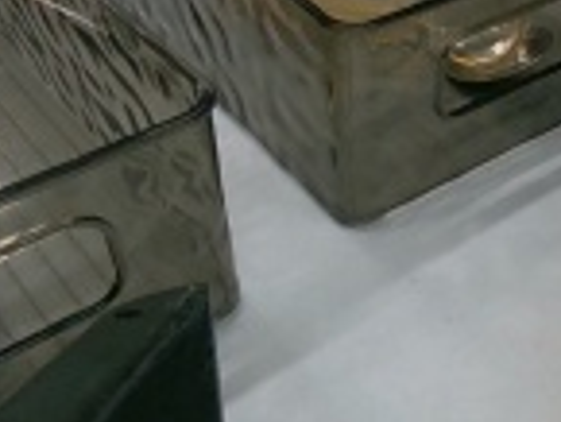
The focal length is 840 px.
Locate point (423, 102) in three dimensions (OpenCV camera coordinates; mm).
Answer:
(44, -33, 257)

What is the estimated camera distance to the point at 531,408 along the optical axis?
22.3 cm

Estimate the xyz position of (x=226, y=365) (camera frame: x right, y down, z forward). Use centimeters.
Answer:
(-1.5, 4.4, 24.5)

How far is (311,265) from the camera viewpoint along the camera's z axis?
0.270m

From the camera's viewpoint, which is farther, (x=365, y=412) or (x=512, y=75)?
(x=512, y=75)

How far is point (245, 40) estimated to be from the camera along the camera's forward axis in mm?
285

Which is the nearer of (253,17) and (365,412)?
(365,412)

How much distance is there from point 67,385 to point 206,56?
0.822 feet

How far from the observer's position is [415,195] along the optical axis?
284 millimetres

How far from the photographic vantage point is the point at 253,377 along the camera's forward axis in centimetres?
24.1

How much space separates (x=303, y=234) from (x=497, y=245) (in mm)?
64

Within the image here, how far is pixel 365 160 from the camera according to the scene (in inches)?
10.31

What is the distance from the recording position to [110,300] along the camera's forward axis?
0.222m

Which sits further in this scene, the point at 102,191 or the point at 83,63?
the point at 83,63

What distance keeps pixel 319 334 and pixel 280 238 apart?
0.042 metres

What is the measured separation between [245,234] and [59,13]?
0.285 feet

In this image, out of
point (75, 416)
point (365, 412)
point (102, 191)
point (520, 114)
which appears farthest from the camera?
point (520, 114)

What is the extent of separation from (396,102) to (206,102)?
2.66 inches

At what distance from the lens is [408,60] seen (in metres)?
0.242

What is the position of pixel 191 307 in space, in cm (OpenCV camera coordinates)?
(-0.9, 1.1, 9.5)

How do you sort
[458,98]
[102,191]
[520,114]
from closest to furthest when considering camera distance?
[102,191] < [458,98] < [520,114]

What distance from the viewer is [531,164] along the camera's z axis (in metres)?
0.296

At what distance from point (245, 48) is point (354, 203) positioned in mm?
62
